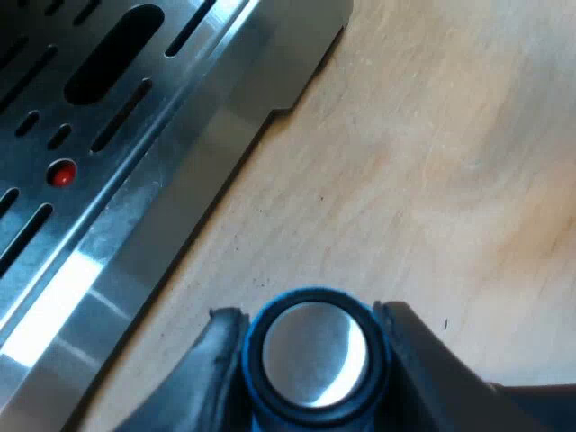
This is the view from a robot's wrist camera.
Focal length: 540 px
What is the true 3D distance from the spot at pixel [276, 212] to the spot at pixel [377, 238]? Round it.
The distance separating the spot at pixel [276, 212] and the spot at pixel [377, 238] is roughly 5 cm.
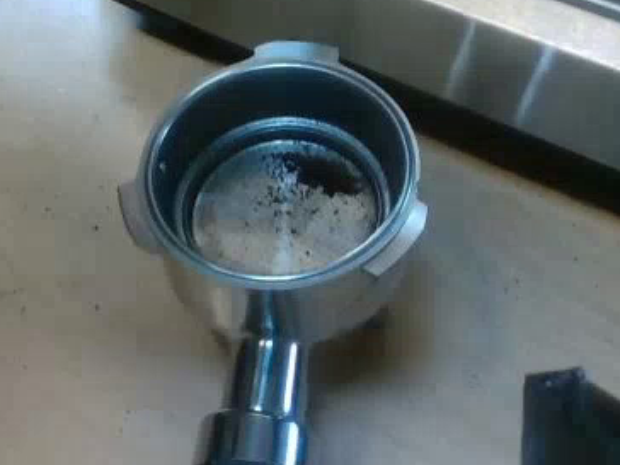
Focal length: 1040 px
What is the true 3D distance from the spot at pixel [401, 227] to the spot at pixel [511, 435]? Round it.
The distance separating the spot at pixel [401, 227] and the spot at pixel [511, 435] is roughly 7 cm.
